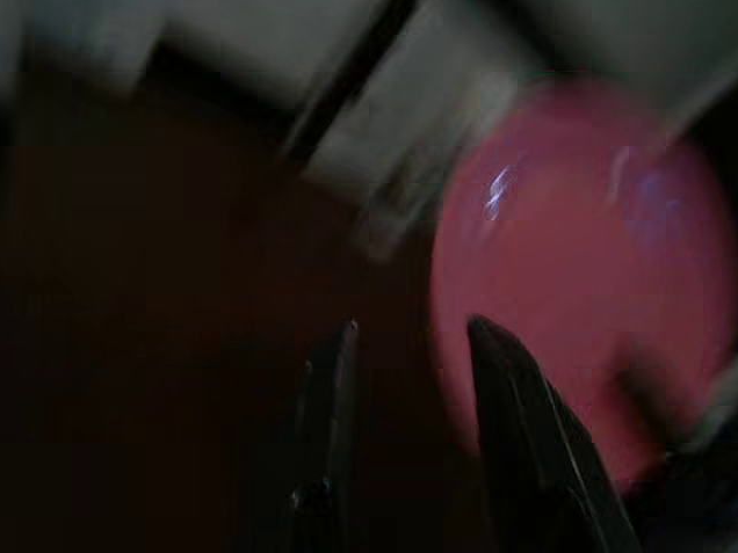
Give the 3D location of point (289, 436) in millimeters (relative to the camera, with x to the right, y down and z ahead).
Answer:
(-12, 25, 74)

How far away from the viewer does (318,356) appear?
0.304 ft

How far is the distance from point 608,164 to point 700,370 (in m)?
0.129

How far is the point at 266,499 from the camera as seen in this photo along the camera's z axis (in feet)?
0.218

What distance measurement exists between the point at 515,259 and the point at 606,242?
2.87 inches

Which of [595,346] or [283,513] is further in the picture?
[595,346]

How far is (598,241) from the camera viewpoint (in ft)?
0.842

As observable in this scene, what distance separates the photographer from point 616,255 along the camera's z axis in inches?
10.23

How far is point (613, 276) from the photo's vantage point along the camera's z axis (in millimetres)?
259

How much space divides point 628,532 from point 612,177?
23.2cm

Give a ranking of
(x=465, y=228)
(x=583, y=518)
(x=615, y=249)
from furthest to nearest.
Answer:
(x=615, y=249), (x=465, y=228), (x=583, y=518)

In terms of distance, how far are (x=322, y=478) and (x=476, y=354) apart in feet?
0.149

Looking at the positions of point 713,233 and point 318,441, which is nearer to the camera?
point 318,441

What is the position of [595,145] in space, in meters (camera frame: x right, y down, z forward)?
(0.119, -0.069, 0.246)

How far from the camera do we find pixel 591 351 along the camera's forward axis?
0.820ft

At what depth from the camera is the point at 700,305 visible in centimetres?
26.6

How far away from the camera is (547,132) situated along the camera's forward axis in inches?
9.37

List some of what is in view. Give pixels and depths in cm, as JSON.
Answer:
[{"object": "plate", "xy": [578, 264], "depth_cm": 25.1}]
